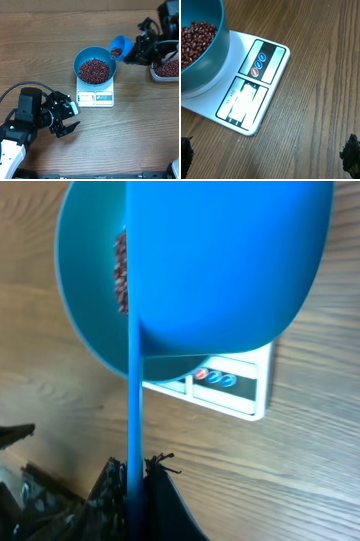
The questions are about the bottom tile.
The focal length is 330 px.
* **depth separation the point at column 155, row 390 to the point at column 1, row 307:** 6 inches.
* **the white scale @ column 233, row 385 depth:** 12 inches.
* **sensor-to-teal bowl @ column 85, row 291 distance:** 11 inches.
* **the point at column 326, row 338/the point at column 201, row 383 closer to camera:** The point at column 326, row 338.
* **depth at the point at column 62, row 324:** 18 inches.
